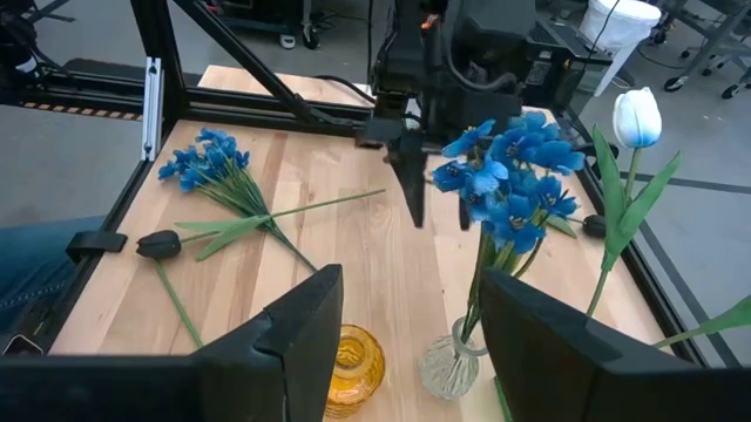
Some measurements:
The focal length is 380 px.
If the robot finishes with the stem near (160, 267) and moves on to the yellow vase near (360, 365), is its sideways motion in the image to the right or left? Answer: Right
If the stem near (160, 267) were nudged slightly leftward in the image, would it get farther sideways from the yellow vase near (360, 365)? Answer: Yes
